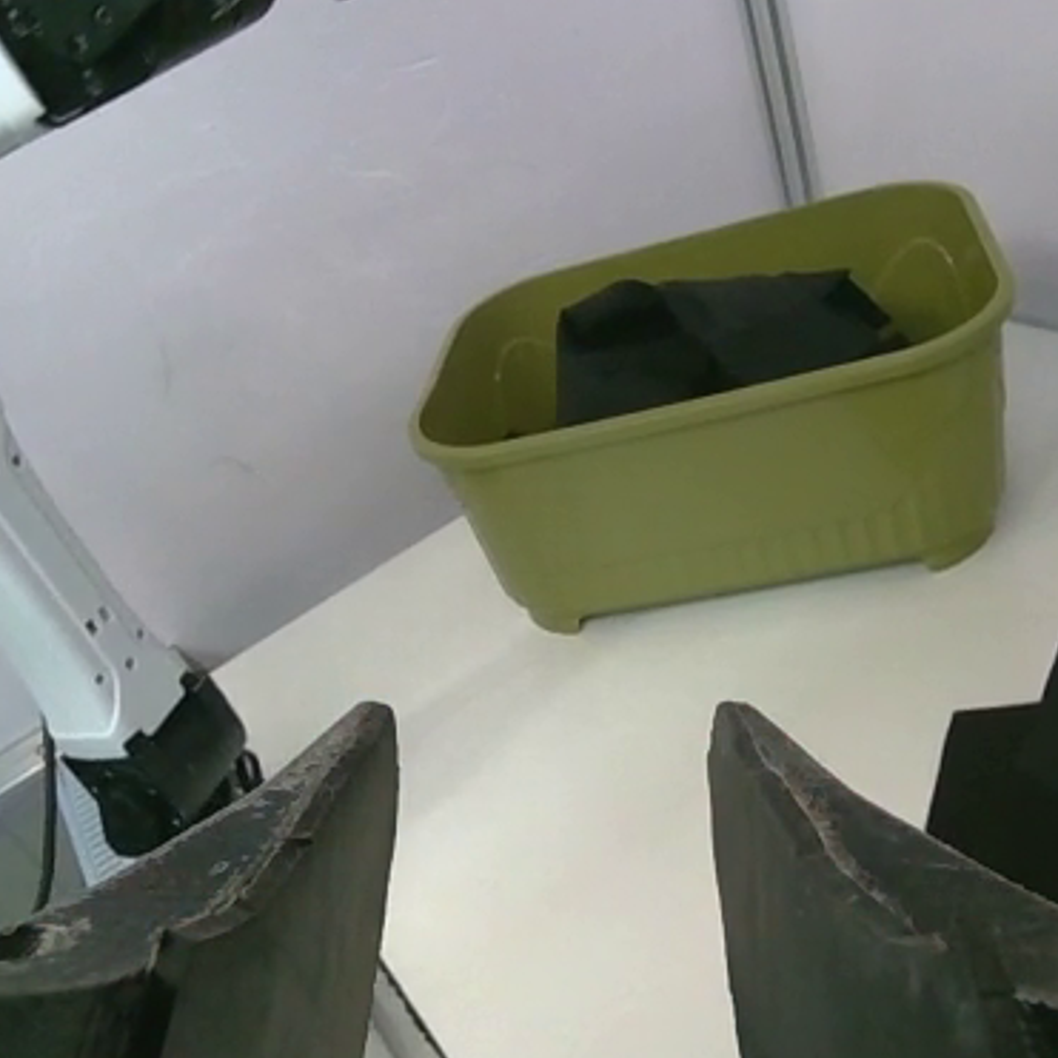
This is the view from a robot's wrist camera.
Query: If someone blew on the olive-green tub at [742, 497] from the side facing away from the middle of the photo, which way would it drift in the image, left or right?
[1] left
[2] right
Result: 1
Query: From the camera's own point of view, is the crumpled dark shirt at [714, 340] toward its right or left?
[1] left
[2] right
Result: 2
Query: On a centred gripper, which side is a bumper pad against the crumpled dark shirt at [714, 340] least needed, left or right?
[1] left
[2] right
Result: 1
